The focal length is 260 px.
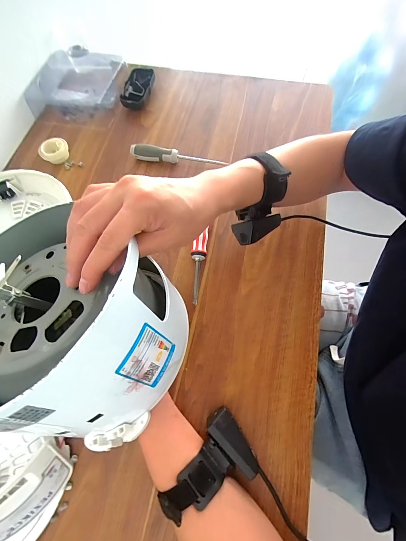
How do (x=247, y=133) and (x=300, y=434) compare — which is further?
(x=247, y=133)

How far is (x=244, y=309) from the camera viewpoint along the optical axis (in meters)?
0.379

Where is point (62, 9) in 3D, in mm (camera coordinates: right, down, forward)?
(-303, -563, 560)

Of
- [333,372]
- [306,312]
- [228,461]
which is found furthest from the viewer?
[333,372]

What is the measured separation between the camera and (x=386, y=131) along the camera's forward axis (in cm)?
27.9

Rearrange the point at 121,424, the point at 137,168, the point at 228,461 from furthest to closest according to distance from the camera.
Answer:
the point at 137,168
the point at 228,461
the point at 121,424

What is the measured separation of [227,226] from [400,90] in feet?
4.406

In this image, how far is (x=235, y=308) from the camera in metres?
0.380

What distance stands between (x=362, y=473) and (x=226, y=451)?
0.780 ft

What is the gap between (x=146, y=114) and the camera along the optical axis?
560mm

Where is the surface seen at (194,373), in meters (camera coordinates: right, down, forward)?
(-0.011, 0.138, 0.348)

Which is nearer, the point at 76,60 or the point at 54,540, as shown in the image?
the point at 54,540

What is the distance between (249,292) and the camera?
388 mm

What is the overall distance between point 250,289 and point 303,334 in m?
0.097

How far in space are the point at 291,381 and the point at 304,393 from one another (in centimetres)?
2.1

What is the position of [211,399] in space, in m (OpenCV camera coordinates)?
(0.011, 0.167, 0.337)

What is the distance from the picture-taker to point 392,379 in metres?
0.250

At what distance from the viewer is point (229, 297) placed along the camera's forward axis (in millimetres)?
386

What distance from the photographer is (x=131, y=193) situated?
20.6 centimetres

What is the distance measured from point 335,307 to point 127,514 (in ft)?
1.393

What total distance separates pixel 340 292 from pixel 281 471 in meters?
0.318

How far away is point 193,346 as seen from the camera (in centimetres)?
36.5

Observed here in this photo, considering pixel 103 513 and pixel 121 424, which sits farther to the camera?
pixel 103 513
